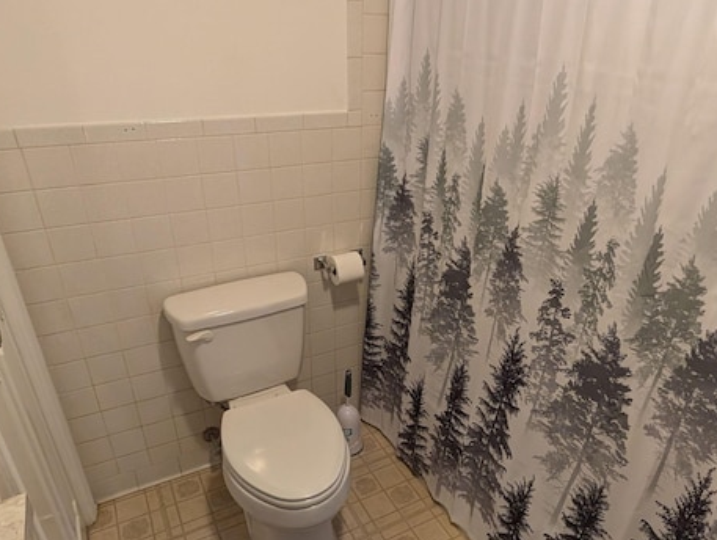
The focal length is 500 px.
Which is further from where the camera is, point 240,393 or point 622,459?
point 240,393

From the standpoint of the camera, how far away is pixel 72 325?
58.4 inches

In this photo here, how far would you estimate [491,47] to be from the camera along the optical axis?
1.20 meters

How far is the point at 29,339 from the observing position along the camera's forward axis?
1330mm

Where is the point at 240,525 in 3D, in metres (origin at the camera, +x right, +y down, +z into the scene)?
(-0.39, 0.85, 1.70)

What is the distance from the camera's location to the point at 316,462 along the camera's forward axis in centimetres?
135

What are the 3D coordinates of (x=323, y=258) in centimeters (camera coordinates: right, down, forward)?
(-12, -4, 173)

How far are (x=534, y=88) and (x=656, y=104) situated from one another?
0.29 metres

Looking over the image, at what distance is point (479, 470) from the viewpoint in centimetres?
152

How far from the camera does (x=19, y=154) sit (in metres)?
1.26

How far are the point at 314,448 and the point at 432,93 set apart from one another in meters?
1.05

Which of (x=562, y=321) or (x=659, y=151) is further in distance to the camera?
(x=562, y=321)

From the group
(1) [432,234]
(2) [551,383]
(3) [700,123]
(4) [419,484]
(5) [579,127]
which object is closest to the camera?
(3) [700,123]

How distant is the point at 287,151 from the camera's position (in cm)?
155

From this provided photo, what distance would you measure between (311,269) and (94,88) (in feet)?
2.66

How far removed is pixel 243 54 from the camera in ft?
4.61

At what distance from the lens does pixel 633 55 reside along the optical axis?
90 cm

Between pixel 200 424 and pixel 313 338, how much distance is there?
1.64ft

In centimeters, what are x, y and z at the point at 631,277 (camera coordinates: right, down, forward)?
(53, 1, 96)

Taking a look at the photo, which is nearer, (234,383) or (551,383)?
(551,383)

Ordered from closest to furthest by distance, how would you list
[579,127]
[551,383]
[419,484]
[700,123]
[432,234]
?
1. [700,123]
2. [579,127]
3. [551,383]
4. [432,234]
5. [419,484]

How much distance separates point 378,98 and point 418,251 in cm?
51

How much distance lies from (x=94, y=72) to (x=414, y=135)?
2.81ft
